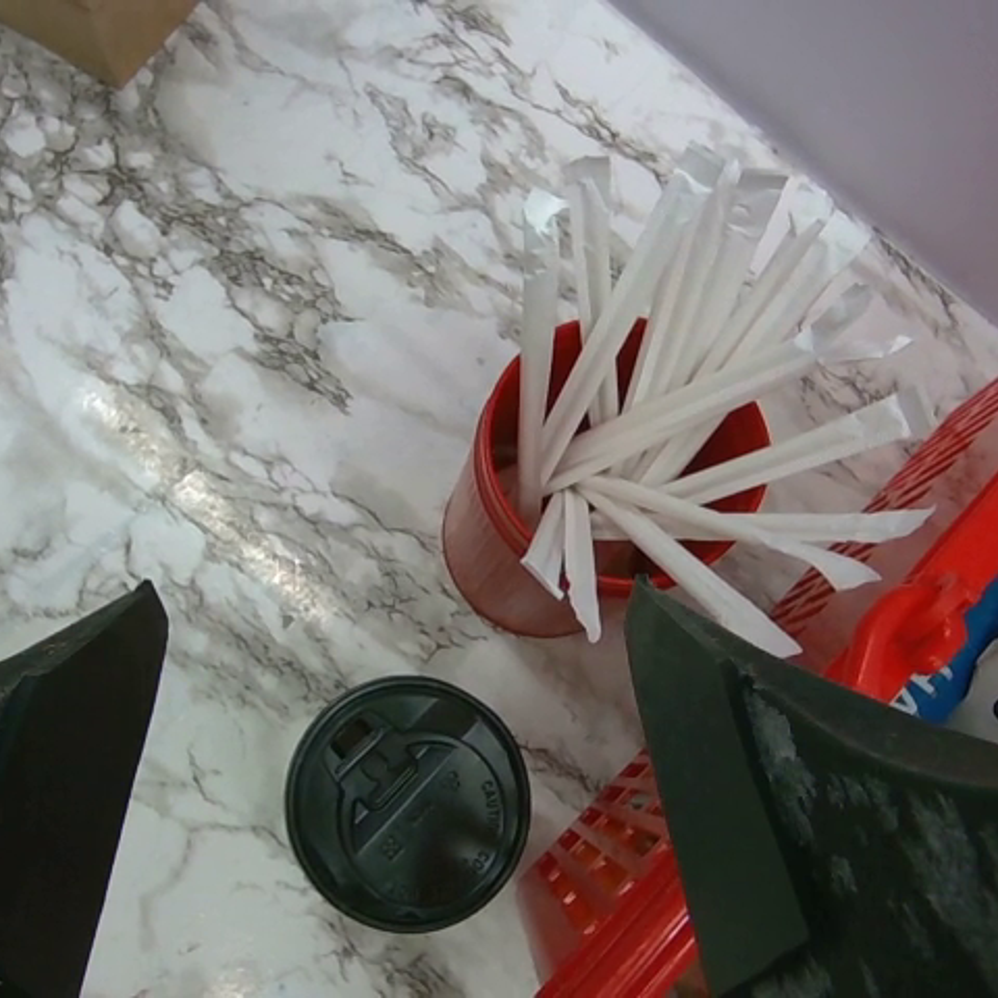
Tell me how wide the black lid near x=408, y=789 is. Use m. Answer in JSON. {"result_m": 0.088}
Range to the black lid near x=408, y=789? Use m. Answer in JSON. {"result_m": 0.292}
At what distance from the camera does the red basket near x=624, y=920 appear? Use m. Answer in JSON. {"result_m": 0.184}
